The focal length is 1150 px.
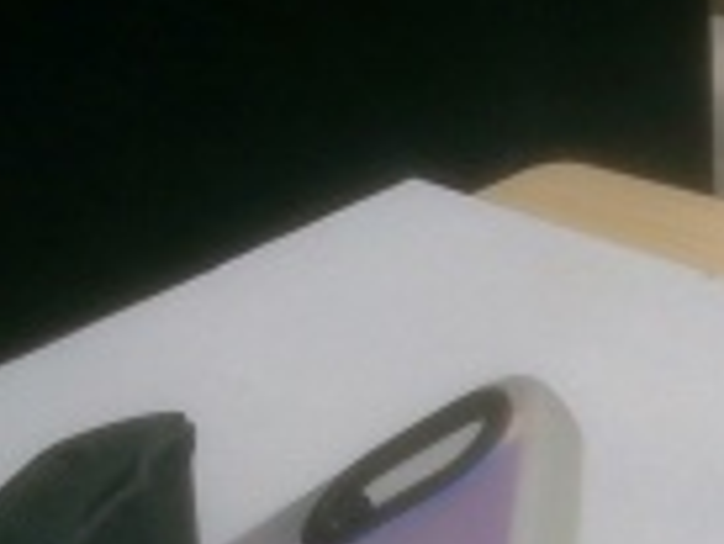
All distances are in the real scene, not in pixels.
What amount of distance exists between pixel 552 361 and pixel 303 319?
0.380 feet

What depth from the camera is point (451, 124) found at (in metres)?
1.576

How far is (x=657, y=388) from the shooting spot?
0.389 meters

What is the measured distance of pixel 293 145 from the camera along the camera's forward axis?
1.412 meters

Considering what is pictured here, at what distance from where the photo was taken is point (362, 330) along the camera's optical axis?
0.465 m

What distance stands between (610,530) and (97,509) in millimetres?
266

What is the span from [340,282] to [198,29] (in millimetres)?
843

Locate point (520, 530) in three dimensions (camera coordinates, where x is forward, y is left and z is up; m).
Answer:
(0.111, -0.016, -0.026)

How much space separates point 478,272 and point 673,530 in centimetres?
19.5

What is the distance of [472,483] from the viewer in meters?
0.125

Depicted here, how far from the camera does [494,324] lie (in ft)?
1.482

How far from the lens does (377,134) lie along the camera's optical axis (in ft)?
4.935

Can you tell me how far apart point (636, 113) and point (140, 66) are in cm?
63.0

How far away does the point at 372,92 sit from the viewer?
147.8 centimetres

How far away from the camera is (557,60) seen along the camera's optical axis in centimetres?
154.8

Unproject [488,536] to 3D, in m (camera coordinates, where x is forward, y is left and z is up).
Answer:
(0.113, -0.013, -0.027)

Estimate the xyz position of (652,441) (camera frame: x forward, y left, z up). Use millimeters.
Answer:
(362, -95, -55)
